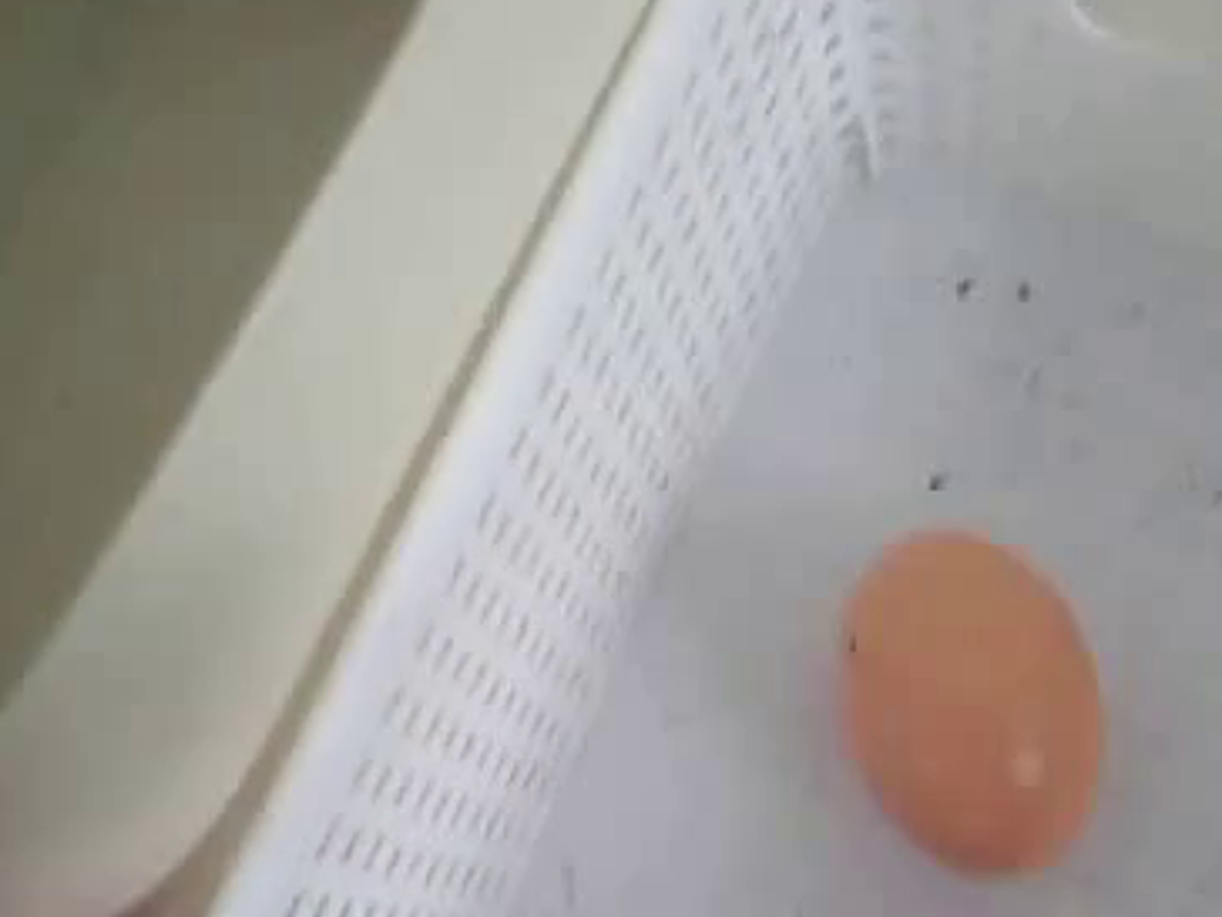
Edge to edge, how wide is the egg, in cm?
4.4 centimeters

